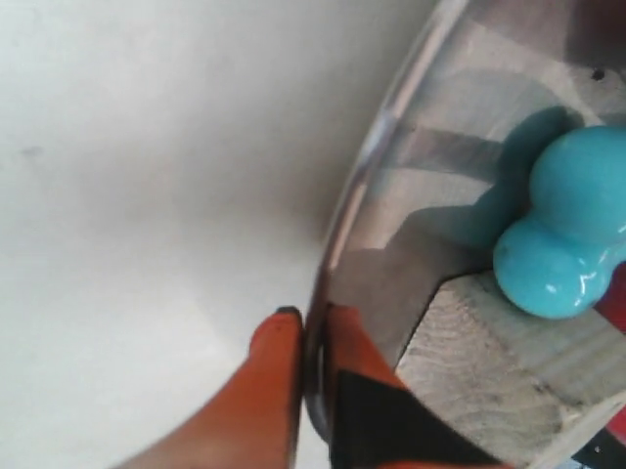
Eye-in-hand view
- How distant is the spot at (164,343) from the spot at (208,124)? In inches, please. Roughly is fine.
= 3
- How distant is the spot at (195,131) from the spot at (453,442)? In inches, please. Roughly is fine.
= 3
- How distant is the spot at (329,95) from the spot at (299,181)? In inches, please. Roughly is fine.
= 1
- From this vantage point, how far off is the spot at (208,124)? In inches, please. Roughly is fine.
= 5
- Quick one: depth of the spot at (289,228)? In inches, please. Roughly is fine.
= 6
